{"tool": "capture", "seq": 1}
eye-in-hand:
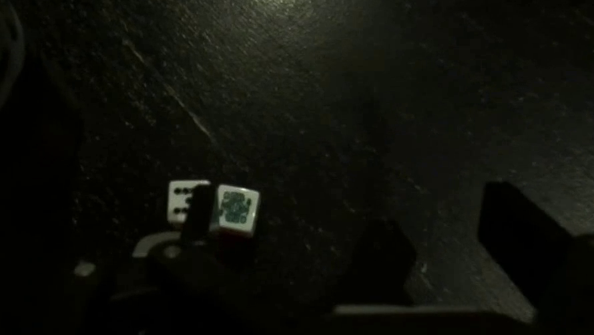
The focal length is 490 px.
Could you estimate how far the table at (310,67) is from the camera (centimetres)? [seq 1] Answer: 21.6 centimeters.
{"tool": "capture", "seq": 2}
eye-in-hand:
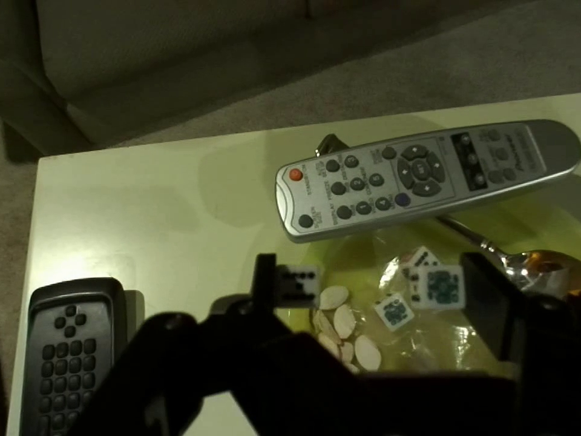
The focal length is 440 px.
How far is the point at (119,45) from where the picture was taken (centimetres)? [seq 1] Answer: 21.7 centimeters.
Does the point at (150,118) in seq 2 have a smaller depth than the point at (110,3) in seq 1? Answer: No.
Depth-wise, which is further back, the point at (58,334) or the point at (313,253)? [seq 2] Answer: The point at (313,253).
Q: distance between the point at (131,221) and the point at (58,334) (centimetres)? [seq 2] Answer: 7.5 centimeters.
